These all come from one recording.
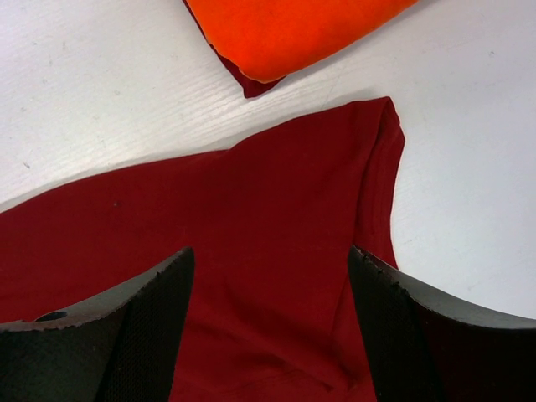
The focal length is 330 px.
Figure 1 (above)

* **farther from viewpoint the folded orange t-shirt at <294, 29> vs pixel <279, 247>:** pixel <279, 247>
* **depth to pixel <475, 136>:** 26.0 centimeters
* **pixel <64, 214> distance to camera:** 24.7 centimeters
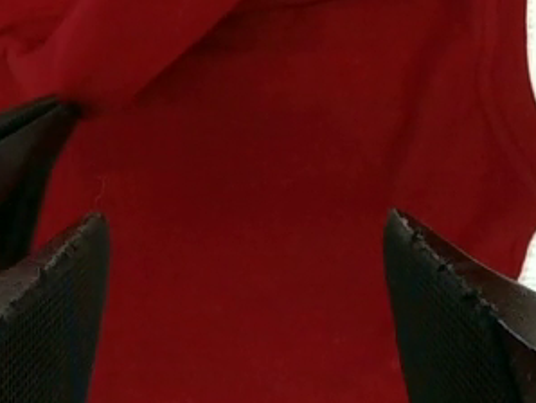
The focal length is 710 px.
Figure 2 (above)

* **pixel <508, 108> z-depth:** 31.7 centimeters
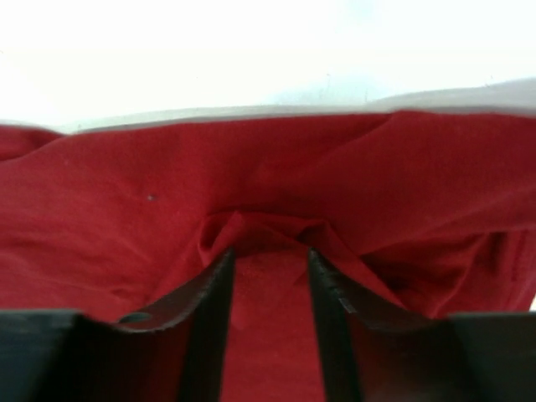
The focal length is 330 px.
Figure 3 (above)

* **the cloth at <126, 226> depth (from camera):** 19.6 centimeters
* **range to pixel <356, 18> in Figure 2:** 32.3 centimeters
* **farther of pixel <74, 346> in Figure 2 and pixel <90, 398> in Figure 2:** pixel <90, 398> in Figure 2
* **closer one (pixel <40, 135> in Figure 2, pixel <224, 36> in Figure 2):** pixel <40, 135> in Figure 2
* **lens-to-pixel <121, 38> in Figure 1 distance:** 22.7 centimeters
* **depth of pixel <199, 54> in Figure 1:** 23.3 centimeters
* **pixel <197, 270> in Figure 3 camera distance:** 18.9 centimeters
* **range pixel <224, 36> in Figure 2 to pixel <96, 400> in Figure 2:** 21.5 centimeters
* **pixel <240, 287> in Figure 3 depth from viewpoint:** 17.0 centimeters
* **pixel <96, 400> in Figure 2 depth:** 40.6 centimeters
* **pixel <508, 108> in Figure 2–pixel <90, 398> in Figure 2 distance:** 27.2 centimeters
